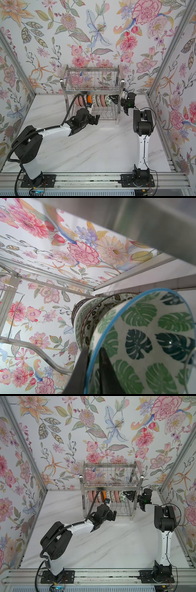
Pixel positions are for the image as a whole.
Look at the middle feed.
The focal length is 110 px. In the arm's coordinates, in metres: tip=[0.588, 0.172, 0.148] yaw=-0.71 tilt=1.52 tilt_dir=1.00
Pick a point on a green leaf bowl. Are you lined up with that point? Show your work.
Green leaf bowl: pixel (151, 333)
Spot straight below the gripper: (185, 375)
Error right in the image ~ 0.006 m (as if seen from straight overhead; perspective puts the point's pixel left of the landing spot)
Error up in the image ~ 0.036 m
Image right, in the arm's axes = (cos(yaw), sin(yaw)) = (cos(-0.71), sin(-0.71)) = (0.758, -0.652)
Image up, in the arm's axes = (-sin(yaw), cos(yaw)) = (0.652, 0.758)
Move = error right * image right + error up * image up = 0.006 * (0.758, -0.652) + 0.036 * (0.652, 0.758) = (0.028, 0.023) m
Target = tip + move = (0.588, 0.172) + (0.028, 0.023) = (0.616, 0.195) m
Distance to move = sqrt(0.028**2 + 0.023**2) = 0.036 m
Lined up (within 0.02 m)? 0.036 >= 0.02, so no
